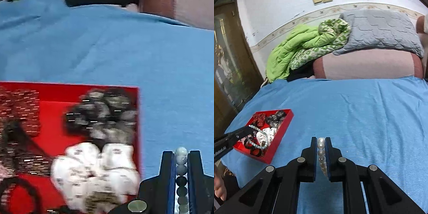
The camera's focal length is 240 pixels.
Where along the depth axis is the white patterned fabric scrunchie @ (x=97, y=171), counting from the camera? Report lengths in centimetres.
=> 25.7 centimetres
Where along the depth axis is pixel (x=179, y=146), counting from the camera? Report lengths in centimetres.
=> 30.6 centimetres
Where along the depth axis is pixel (x=143, y=53), counting from the camera? Report lengths in centimetres.
=> 48.3 centimetres
Where along the depth axis is pixel (x=202, y=138), counting from the camera? Report lengths in centimetres.
=> 31.2 centimetres
Where along the depth axis is pixel (x=53, y=211), counting from the camera? Report lengths in centimetres.
=> 23.7 centimetres
Where along the depth axis is pixel (x=43, y=194), counting from the camera? Report lengths in centimetres.
=> 26.0 centimetres
Farther one, pixel (x=145, y=27) or pixel (x=2, y=213)?
=> Pixel (x=145, y=27)
Please give distance of pixel (x=202, y=138) from pixel (x=145, y=27). Report lengths in centimetres.
=> 36.6 centimetres
